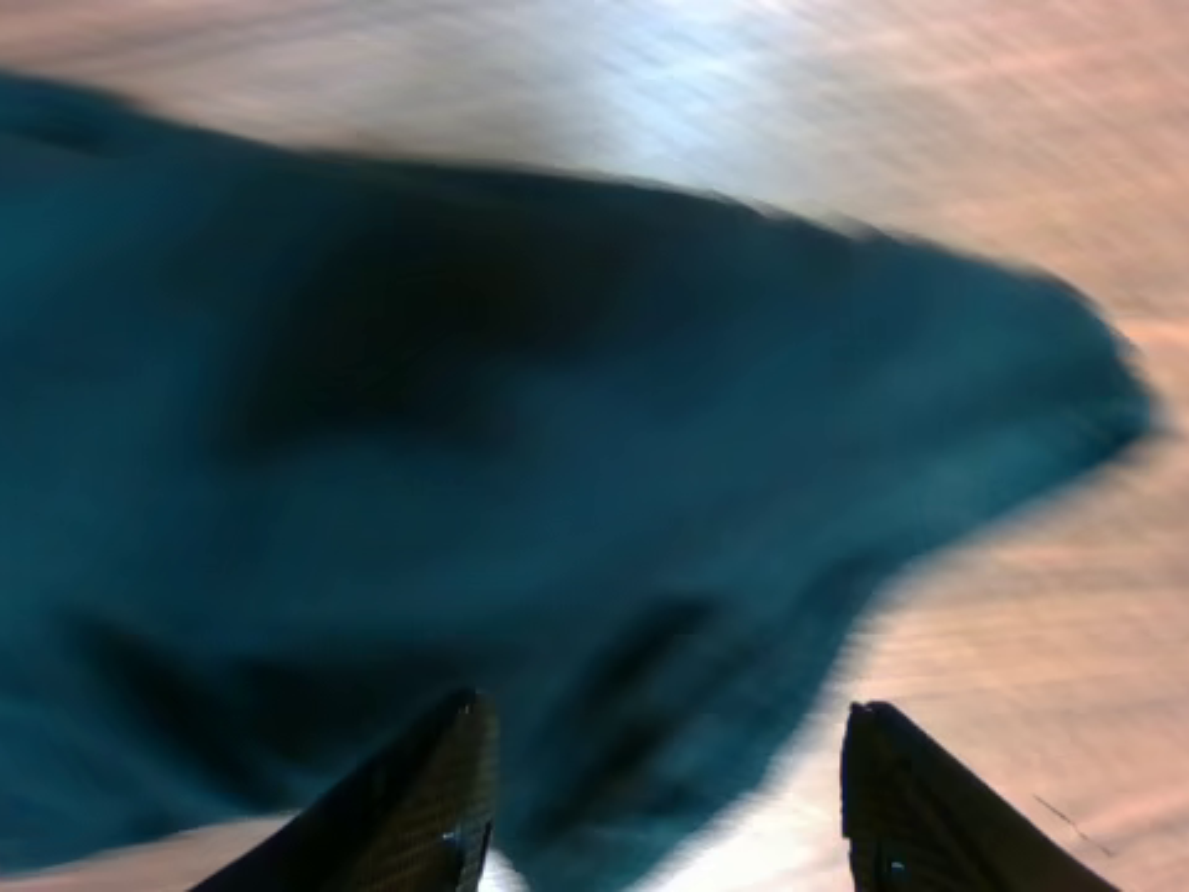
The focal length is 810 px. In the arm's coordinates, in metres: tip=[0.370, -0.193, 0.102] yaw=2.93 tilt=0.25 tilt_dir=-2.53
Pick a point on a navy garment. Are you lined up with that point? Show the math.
Navy garment: pixel (367, 434)
Spot straight below the gripper: (597, 469)
Offset right in the picture: about -0.052 m
Offset up in the picture: about 0.010 m
Picture right, in the arm's axes = (cos(yaw), sin(yaw)) = (cos(2.93), sin(2.93)) = (-0.978, 0.210)
Picture up, in the arm's axes = (-sin(yaw), cos(yaw)) = (-0.210, -0.978)
Move = offset right * picture right + offset up * picture up = -0.052 * (-0.978, 0.210) + 0.010 * (-0.210, -0.978) = (0.049, -0.021) m
Target = tip + move = (0.370, -0.193) + (0.049, -0.021) = (0.419, -0.214) m
Distance to move = sqrt(0.049^2 + (-0.021)^2) = 0.053 m
Lined up (within 0.02 m)? 0.053 >= 0.02, so no
